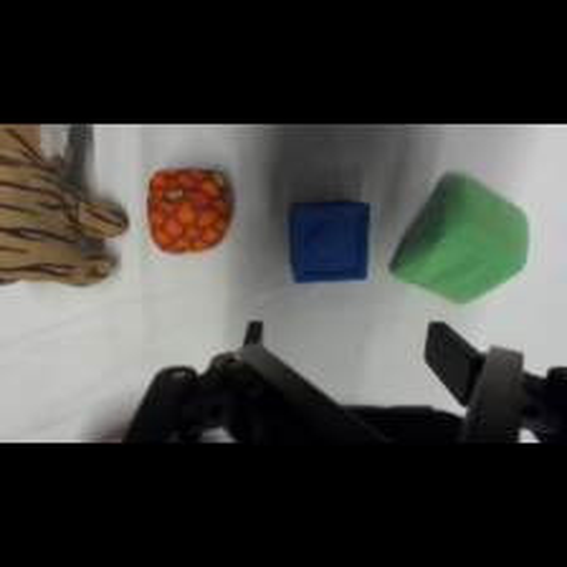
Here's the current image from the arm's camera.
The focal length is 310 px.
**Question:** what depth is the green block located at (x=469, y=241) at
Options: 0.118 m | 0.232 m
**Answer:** 0.232 m

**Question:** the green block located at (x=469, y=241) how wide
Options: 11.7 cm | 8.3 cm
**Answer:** 8.3 cm

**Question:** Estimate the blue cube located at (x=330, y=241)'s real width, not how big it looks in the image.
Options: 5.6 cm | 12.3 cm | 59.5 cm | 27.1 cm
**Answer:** 5.6 cm

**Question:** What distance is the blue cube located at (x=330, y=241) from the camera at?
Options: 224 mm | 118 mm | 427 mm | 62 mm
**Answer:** 224 mm

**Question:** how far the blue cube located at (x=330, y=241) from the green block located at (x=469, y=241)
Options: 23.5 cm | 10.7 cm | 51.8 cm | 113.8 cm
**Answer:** 10.7 cm

